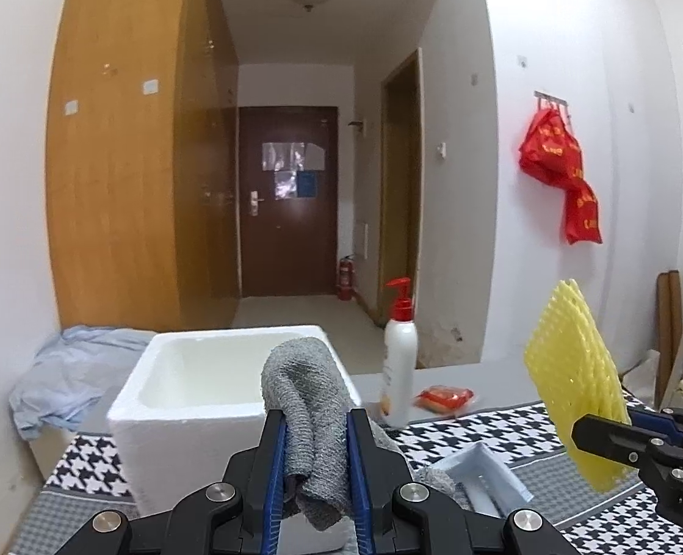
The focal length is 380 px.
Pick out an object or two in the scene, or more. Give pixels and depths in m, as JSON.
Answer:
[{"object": "small pale blue box", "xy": [487, 472], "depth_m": 0.333}, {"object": "grey knitted cloth", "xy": [310, 411], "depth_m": 0.114}, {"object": "sleeve", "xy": [578, 381], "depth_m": 0.160}, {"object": "white foam box", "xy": [191, 417], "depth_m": 0.215}, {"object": "white pump bottle", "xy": [400, 362], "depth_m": 0.458}]

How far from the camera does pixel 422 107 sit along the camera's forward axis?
210.3 centimetres

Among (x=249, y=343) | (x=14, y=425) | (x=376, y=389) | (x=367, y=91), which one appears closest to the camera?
(x=249, y=343)

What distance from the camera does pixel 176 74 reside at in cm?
120.9

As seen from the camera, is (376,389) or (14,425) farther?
(14,425)

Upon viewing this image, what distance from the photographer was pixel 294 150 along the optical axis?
3.779m

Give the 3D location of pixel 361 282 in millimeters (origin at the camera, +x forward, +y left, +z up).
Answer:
(3713, -193, -48)

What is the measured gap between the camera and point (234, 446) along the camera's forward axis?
8.84 inches

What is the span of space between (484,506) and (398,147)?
9.223ft

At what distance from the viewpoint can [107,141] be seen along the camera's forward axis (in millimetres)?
1201

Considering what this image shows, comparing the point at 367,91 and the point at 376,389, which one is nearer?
the point at 376,389

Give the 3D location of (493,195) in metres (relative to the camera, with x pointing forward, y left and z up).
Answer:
(1.452, -0.631, 0.351)

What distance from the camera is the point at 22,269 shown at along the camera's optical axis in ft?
3.349

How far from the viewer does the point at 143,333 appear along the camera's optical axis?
1.318 m

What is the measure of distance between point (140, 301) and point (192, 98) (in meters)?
0.971

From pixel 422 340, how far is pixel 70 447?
206.7cm

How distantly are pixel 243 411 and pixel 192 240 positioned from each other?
5.172 ft

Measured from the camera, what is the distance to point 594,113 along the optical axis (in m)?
1.423
